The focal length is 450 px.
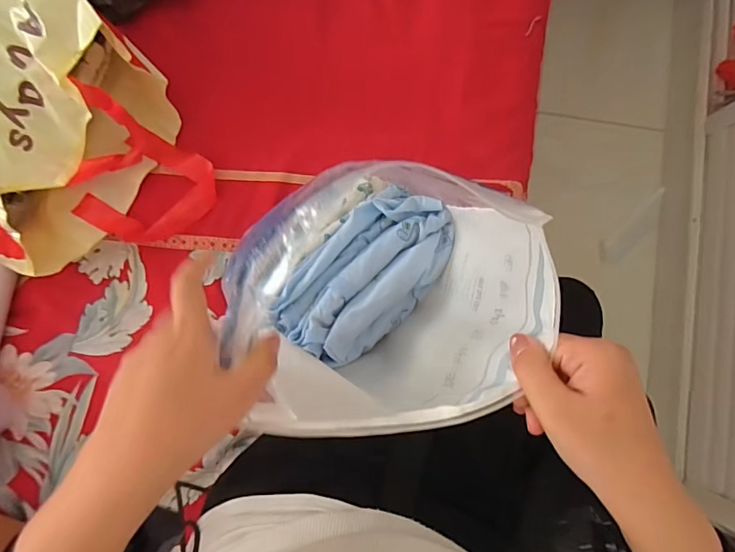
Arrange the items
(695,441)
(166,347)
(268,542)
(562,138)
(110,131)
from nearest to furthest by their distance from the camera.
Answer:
(166,347) → (268,542) → (110,131) → (695,441) → (562,138)

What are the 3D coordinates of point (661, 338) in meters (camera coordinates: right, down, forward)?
(0.657, 0.140, 1.014)

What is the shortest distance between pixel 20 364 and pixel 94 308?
109 millimetres

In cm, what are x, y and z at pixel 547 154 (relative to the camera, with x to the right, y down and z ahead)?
(44.5, -29.9, 112.3)

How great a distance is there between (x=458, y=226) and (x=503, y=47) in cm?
31.1

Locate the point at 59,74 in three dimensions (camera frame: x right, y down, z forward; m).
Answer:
(-0.305, -0.199, 0.450)

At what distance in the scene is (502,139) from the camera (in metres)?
0.599

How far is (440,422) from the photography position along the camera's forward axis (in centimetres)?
30.0

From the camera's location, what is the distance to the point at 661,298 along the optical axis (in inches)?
40.71

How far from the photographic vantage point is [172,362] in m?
0.278

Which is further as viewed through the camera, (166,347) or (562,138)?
(562,138)

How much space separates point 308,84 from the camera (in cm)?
60.4

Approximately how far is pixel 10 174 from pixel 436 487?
0.578m

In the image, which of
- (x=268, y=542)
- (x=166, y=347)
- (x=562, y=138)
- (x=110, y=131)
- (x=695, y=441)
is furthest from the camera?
(x=562, y=138)

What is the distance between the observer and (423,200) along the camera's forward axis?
0.447m

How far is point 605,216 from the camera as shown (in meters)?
1.061

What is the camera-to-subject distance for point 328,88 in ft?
1.978

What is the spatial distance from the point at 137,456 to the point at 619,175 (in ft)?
3.557

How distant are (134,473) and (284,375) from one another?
16.0 cm

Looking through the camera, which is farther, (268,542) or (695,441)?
(695,441)

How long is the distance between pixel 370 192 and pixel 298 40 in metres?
0.284

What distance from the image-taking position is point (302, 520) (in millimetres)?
386

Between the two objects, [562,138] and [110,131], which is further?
[562,138]
